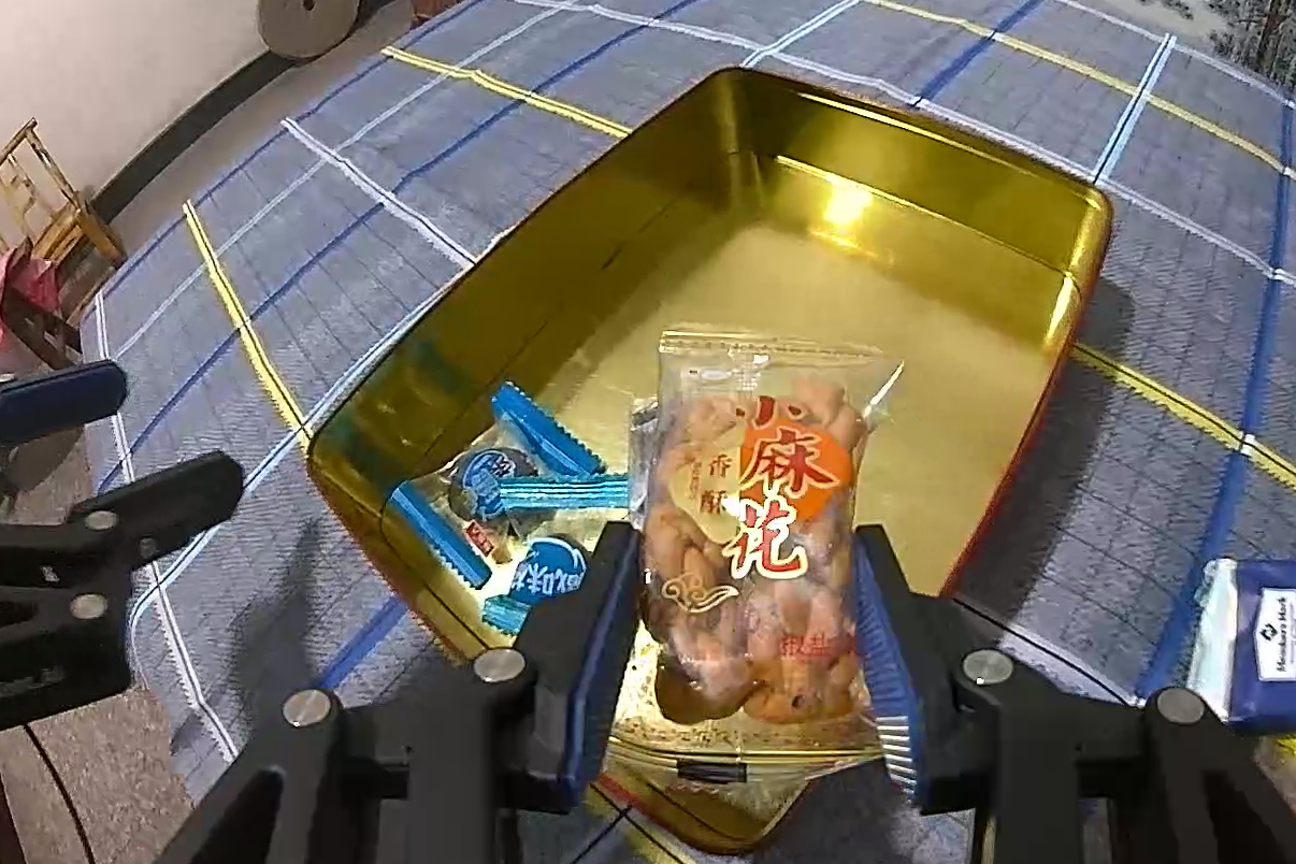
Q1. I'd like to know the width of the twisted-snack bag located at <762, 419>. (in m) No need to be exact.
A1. Somewhere near 0.04 m.

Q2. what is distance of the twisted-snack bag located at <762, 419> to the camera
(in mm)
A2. It's about 122 mm away.

